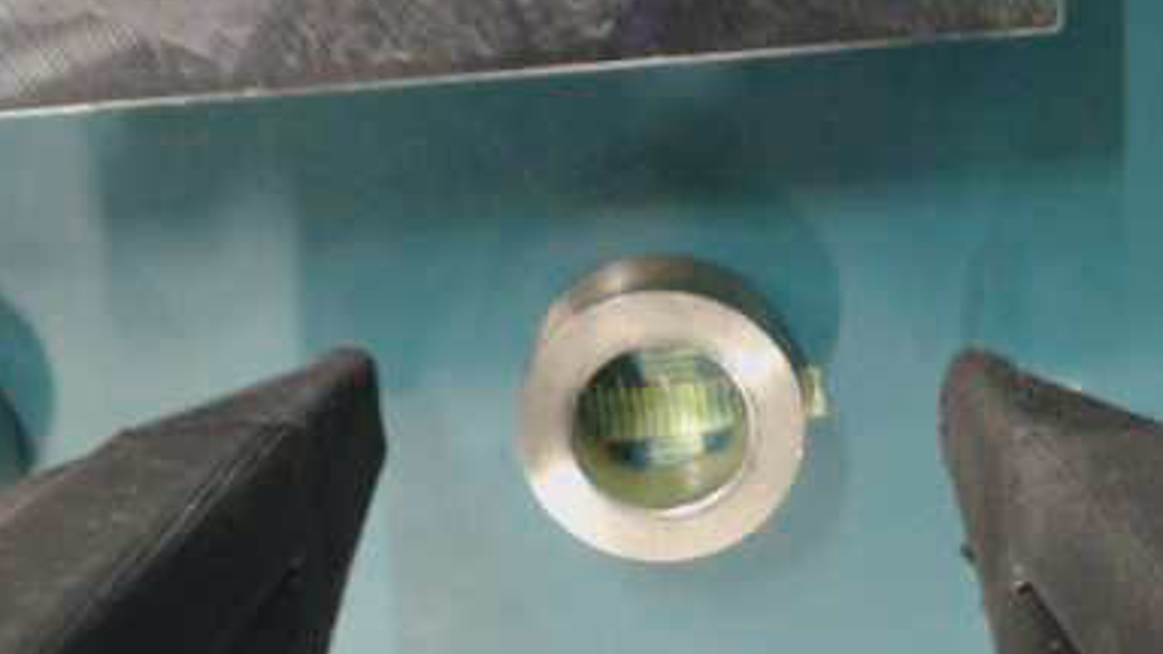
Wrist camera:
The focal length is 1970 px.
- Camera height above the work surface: 165 millimetres
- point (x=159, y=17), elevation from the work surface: 25 millimetres
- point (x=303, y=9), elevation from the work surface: 25 millimetres
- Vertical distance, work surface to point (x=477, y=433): 0 millimetres
